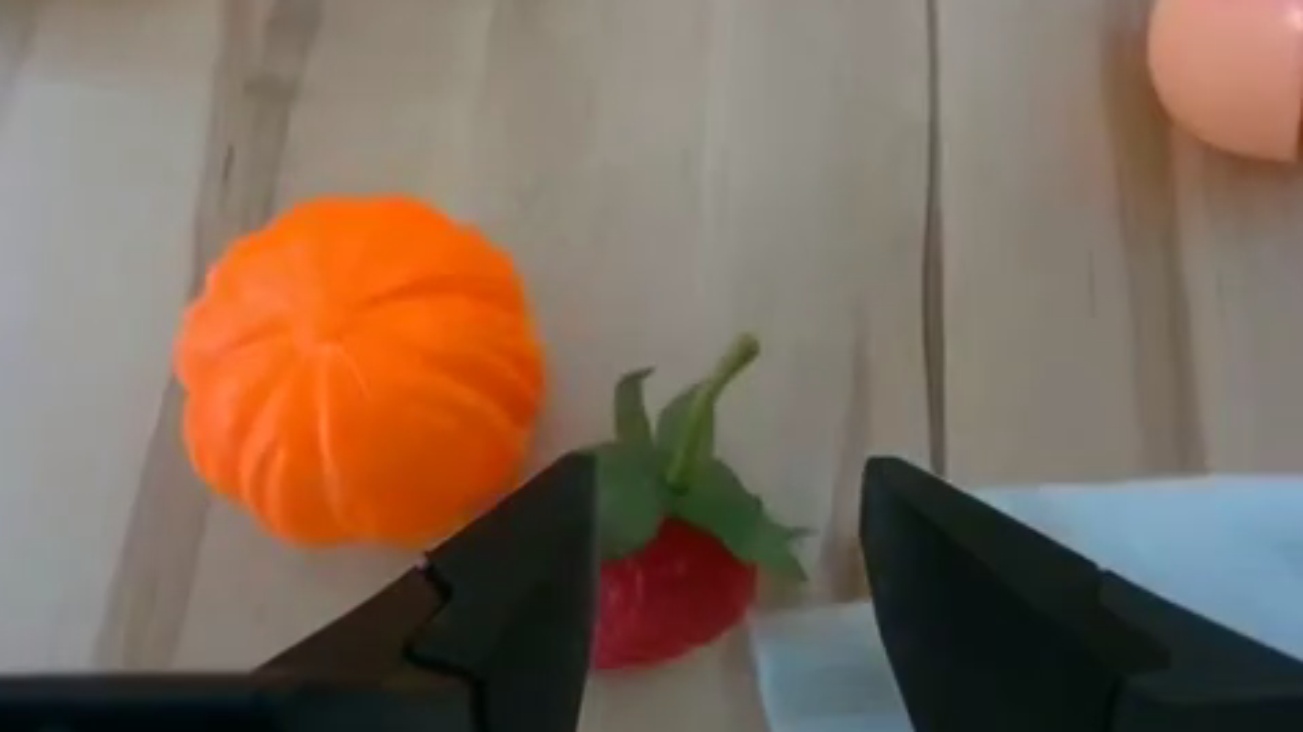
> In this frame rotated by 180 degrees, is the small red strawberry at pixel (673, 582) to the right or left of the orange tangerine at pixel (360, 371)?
left
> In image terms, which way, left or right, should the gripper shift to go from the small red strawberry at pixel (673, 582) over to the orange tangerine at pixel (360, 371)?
left
